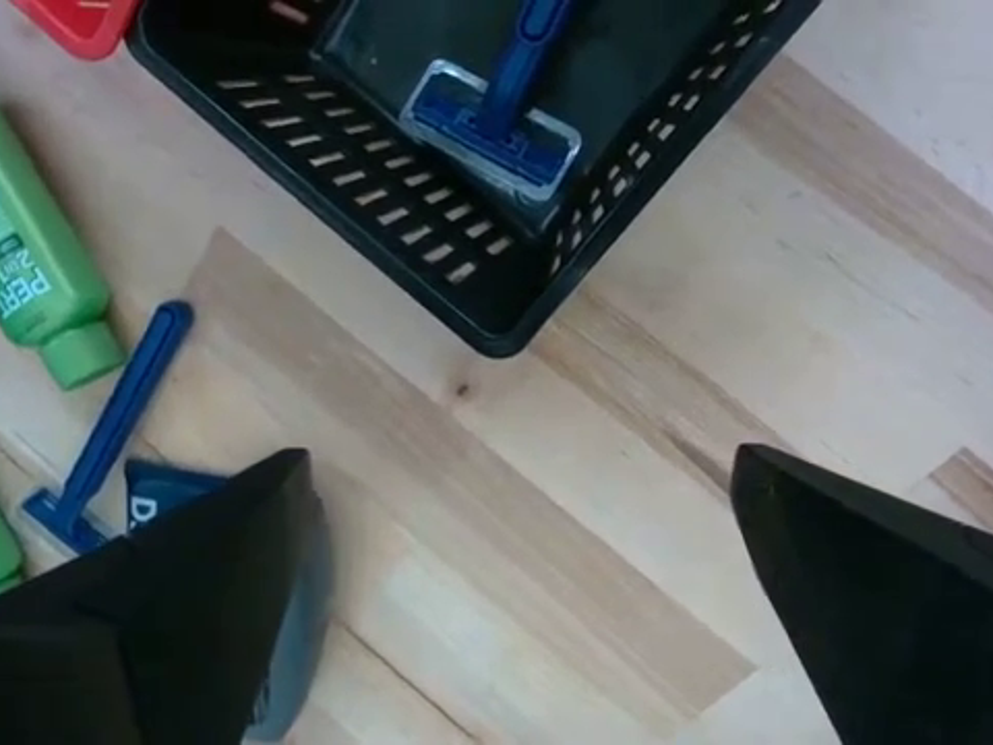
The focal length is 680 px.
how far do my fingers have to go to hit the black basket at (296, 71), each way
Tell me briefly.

Shift 58mm to the left, 67mm up and 98mm forward.

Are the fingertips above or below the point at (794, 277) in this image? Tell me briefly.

In the image, the fingertips are below the point at (794, 277).

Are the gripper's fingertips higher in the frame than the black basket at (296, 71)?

No.

